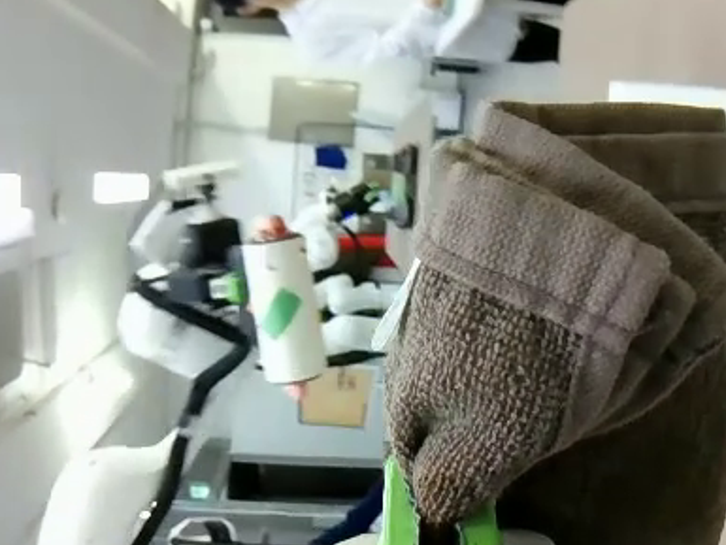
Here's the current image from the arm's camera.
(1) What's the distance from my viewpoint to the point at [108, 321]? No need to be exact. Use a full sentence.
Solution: Relative to the camera, the point at [108, 321] sits at a depth of 423 centimetres.
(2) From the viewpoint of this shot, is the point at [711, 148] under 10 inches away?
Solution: yep
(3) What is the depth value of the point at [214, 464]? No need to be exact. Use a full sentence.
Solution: Relative to the camera, the point at [214, 464] sits at a depth of 541 centimetres.
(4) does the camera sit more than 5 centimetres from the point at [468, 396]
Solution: yep
